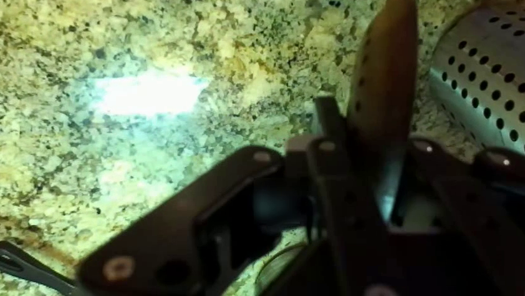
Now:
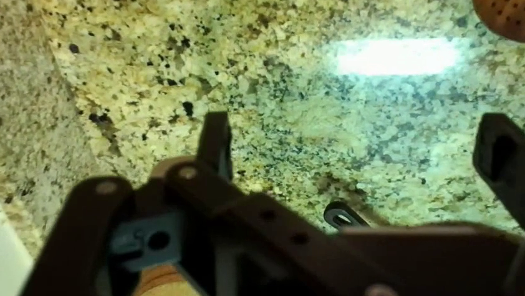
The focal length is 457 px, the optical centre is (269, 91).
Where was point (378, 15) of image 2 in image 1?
[15, 44]
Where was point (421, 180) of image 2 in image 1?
[96, 209]
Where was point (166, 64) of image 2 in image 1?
out of view
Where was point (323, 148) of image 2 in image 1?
out of view
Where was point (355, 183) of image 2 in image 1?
[27, 220]
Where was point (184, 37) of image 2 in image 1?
out of view
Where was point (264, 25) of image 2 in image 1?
out of view
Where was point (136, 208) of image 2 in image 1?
on the gripper
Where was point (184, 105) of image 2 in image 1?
out of view
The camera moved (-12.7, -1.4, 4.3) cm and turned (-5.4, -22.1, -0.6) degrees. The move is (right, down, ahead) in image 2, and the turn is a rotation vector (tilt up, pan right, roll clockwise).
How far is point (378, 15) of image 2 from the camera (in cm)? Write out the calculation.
In image 1: (15, 44)
Lens distortion: small
Corrected for the turn = (15, 44) rotated by (5.4, 22.1, 0.6) degrees = (212, 6)
Shift in x = 212 - 378 = -166 px
Pixels from centre = 212 - 269 = -57 px
Depth = (focal length · move right - pixels from centre · move ahead) / shift = (457 · (-12.7) - (-57) · 4.3) / (-166) = (-5803.9 - (-245.1)) / (-166) = -5558.8 / (-166) = 33.5 cm
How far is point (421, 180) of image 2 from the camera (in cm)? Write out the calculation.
In image 1: (96, 209)
Lens distortion: small
Corrected for the turn = (96, 209) rotated by (5.4, 22.1, 0.6) degrees = (281, 157)
Shift in x = 281 - 421 = -140 px
Pixels from centre = 281 - 269 = 12 px
Depth = (focal length · move right - pixels from centre · move ahead) / shift = (457 · (-12.7) - 12 · 4.3) / (-140) = (-5803.9 - 51.6) / (-140) = -5855.5 / (-140) = 41.8 cm
